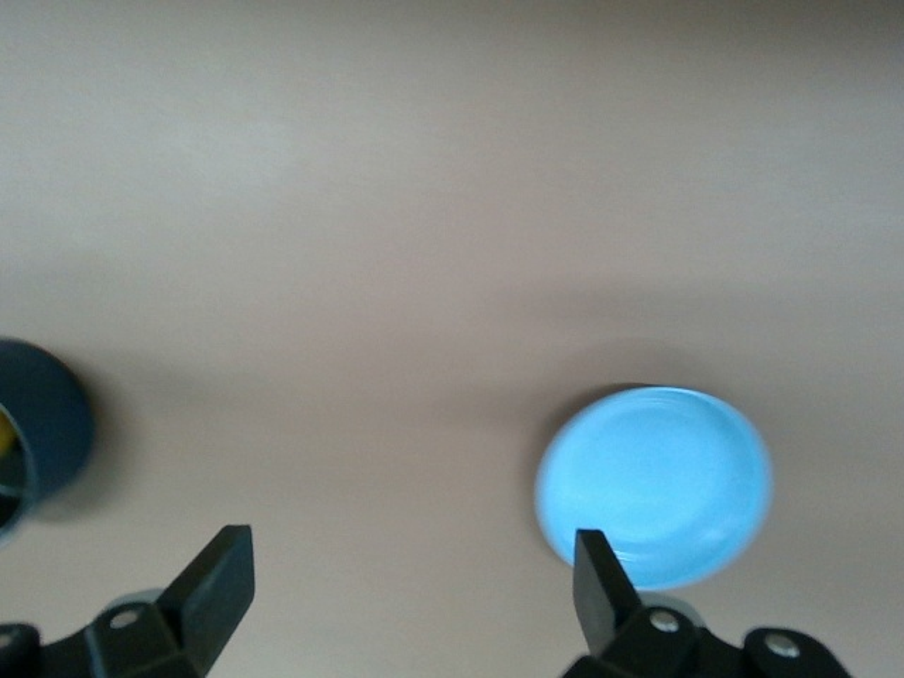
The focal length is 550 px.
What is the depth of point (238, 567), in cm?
13.9
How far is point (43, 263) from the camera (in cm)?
47.4
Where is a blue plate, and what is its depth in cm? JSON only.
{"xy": [660, 466], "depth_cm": 49.5}
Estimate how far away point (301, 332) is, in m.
0.482
